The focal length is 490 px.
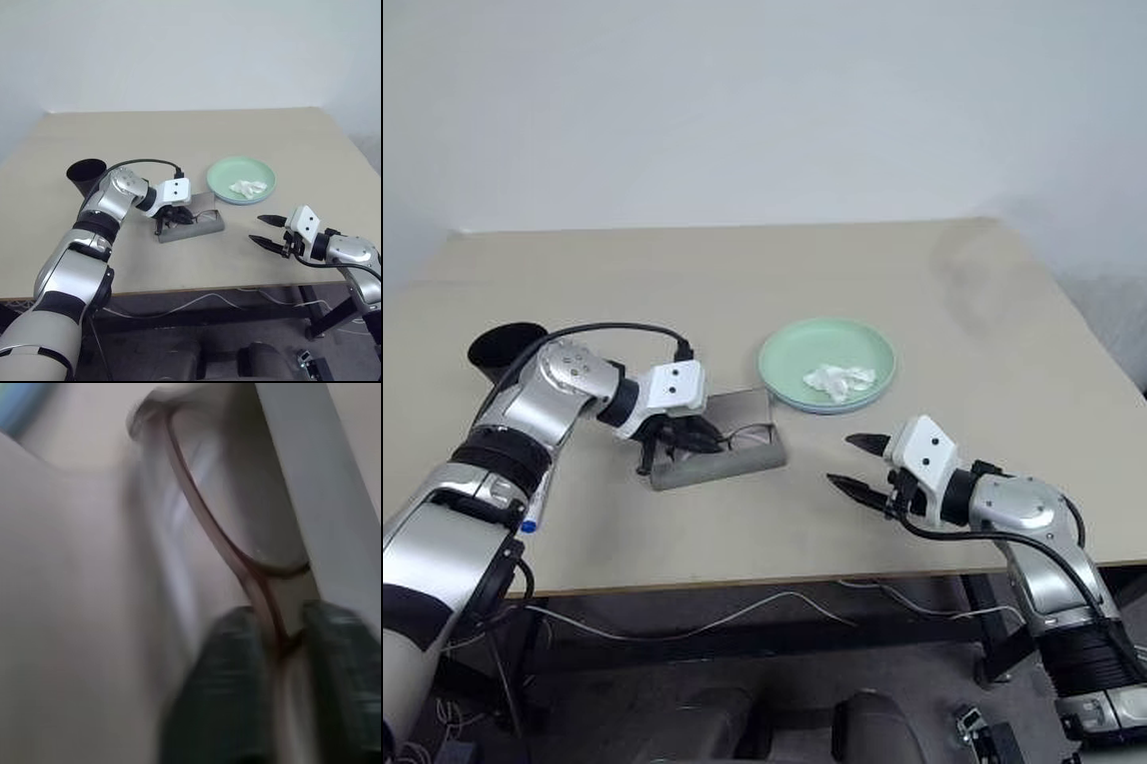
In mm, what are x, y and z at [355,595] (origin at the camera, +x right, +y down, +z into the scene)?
(35, 5, 101)

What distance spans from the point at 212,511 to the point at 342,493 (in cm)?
3.5

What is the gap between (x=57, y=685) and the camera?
120 mm

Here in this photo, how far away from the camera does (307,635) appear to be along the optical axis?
88 mm

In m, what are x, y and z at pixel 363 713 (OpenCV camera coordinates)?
(0.023, 0.019, 0.065)

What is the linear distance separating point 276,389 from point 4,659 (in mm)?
94

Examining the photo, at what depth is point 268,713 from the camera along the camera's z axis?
7.0cm

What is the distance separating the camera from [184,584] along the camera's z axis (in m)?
0.123

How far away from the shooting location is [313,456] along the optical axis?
11.3 cm

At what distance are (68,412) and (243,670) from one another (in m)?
0.110

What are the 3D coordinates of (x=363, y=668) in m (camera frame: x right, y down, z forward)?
(0.026, 0.014, 0.072)

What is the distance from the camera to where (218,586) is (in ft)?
0.400

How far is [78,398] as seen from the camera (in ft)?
0.505

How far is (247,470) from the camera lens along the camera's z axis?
13.1cm

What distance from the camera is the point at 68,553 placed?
0.137 meters

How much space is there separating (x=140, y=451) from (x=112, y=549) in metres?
0.028

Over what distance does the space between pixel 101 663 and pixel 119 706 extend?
0.037 feet

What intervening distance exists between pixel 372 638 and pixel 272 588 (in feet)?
0.117
